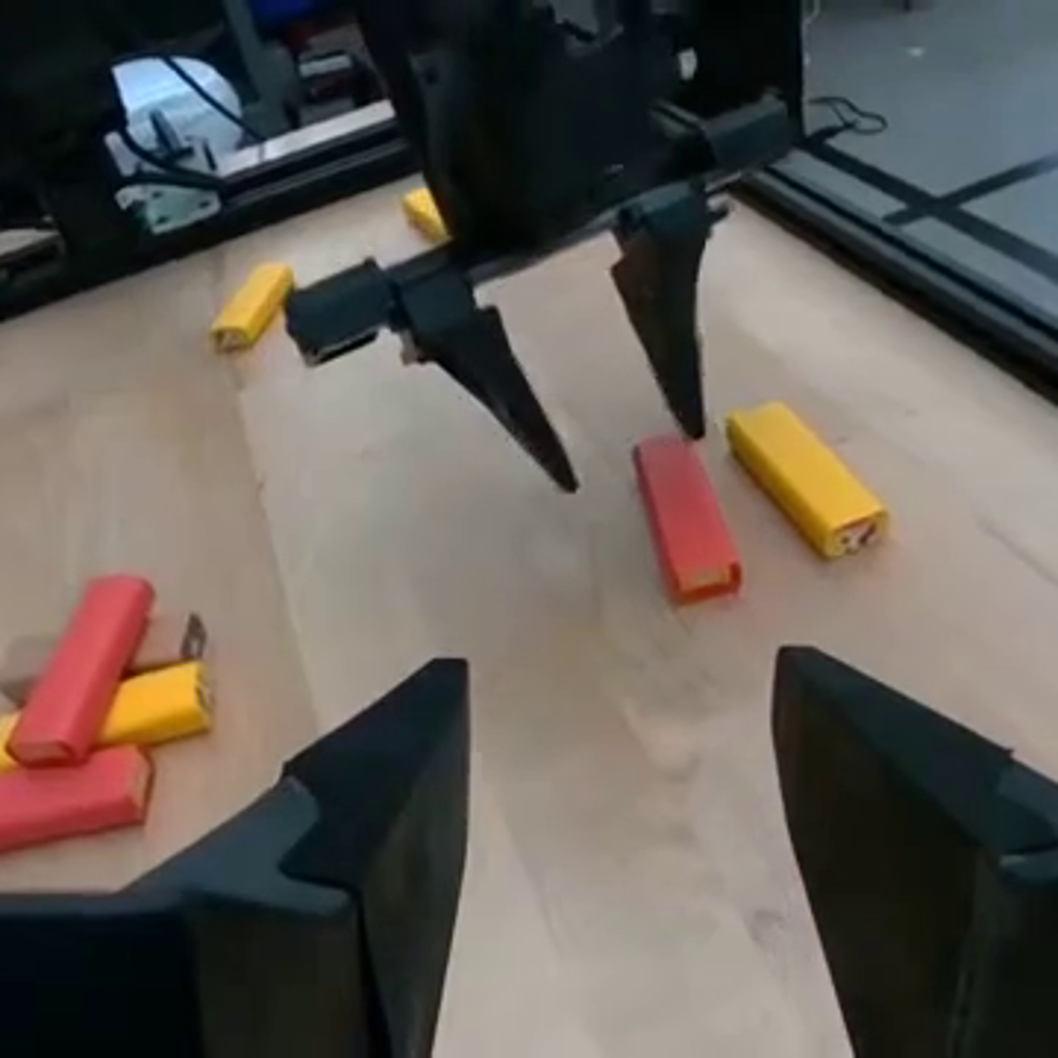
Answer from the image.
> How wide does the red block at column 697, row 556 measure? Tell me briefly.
0.025 metres
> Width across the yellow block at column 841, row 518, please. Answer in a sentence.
I'd put it at 0.026 metres.
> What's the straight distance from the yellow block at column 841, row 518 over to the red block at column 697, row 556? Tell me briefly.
About 0.049 metres, straight-line.
